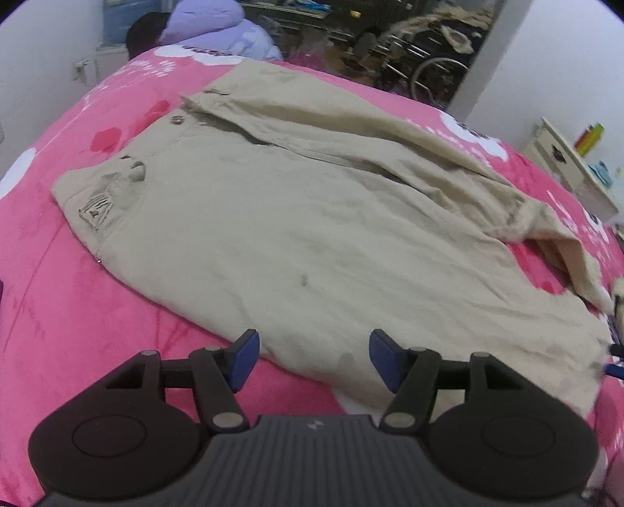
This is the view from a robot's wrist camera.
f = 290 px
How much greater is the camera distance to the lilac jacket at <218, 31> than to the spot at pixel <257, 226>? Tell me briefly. The lilac jacket at <218, 31> is farther by 0.353 meters.
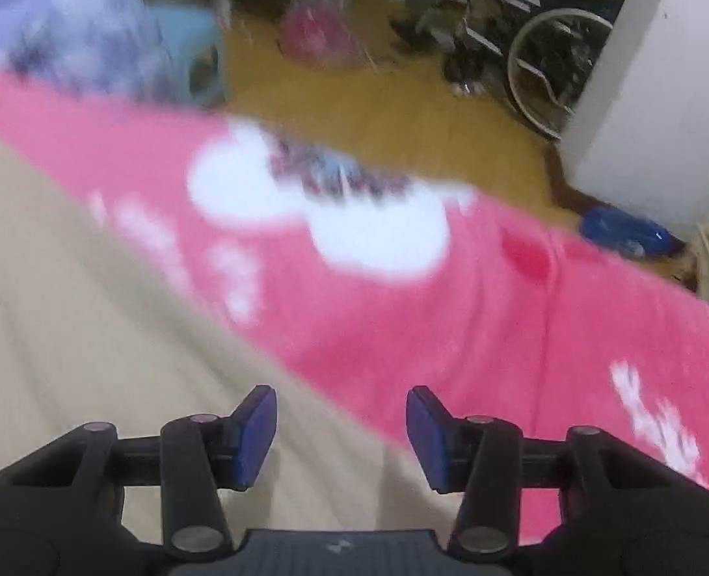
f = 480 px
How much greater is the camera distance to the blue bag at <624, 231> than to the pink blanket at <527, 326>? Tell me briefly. The blue bag at <624, 231> is farther by 0.876 meters.
